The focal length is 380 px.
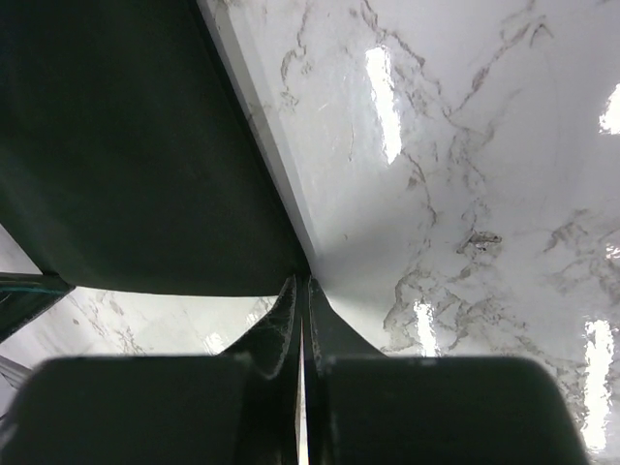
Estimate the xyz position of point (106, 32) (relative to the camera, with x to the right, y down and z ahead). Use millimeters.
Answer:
(-69, -69, 129)

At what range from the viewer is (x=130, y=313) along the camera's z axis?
25.9 centimetres

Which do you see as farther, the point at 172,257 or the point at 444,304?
the point at 172,257

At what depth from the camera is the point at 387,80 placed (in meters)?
0.099

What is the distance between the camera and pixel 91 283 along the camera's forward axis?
25.2cm

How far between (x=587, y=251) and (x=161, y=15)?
0.454 feet

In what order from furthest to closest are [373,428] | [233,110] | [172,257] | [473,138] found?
1. [172,257]
2. [233,110]
3. [473,138]
4. [373,428]

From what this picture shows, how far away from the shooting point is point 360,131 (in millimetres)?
110

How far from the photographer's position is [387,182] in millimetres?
114

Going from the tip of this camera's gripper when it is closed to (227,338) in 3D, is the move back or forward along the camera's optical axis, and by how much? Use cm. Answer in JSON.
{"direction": "forward", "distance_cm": 6.1}

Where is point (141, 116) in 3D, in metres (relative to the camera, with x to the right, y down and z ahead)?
(-0.063, -0.044, 0.142)

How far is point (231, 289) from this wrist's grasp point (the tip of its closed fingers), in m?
0.043

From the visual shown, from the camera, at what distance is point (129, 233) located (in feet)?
0.628

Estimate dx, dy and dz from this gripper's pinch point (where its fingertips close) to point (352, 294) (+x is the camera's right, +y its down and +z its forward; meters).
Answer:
(0.019, 0.003, -0.004)

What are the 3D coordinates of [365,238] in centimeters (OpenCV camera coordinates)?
(1.9, 0.2, 12.9)

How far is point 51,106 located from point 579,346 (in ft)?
0.727

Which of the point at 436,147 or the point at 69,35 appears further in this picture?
the point at 69,35

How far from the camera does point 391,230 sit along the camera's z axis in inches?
4.79

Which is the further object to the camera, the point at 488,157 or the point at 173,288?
the point at 173,288

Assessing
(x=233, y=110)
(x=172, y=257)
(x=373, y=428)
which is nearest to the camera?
(x=373, y=428)

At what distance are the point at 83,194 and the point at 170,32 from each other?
113mm

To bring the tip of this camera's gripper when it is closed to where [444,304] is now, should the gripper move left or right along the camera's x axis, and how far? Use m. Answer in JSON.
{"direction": "right", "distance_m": 0.048}

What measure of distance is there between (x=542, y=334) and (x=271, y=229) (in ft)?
0.314

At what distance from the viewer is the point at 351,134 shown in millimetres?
112

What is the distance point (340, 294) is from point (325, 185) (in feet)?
0.153

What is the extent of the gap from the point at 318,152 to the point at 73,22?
0.101 meters

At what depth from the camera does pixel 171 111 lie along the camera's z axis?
0.134 m
